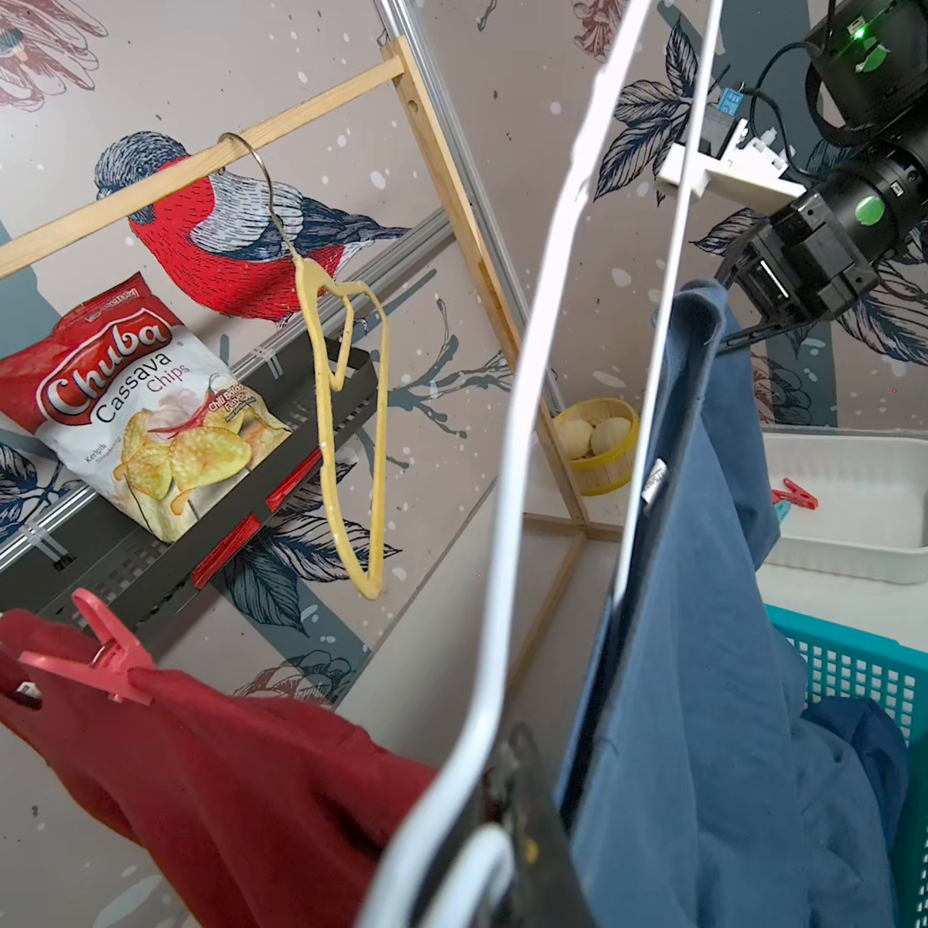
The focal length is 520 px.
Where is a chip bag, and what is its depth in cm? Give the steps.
Location: (119, 391)
Endpoints: (53, 329), (218, 499)
Apparent size = √((218 - 53)² + (499 - 329)²) = 237 px
Real size ≈ 23.1 cm
Depth = focal length × real size / apparent size = 520 × 23.1 / 237 = 50.7 cm
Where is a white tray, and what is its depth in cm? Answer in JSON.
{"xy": [913, 478], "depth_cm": 61.1}
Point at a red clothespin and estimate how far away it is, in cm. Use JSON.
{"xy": [124, 652], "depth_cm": 19.3}
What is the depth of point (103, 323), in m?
0.52
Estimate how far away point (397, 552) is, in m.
0.87
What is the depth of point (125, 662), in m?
0.19
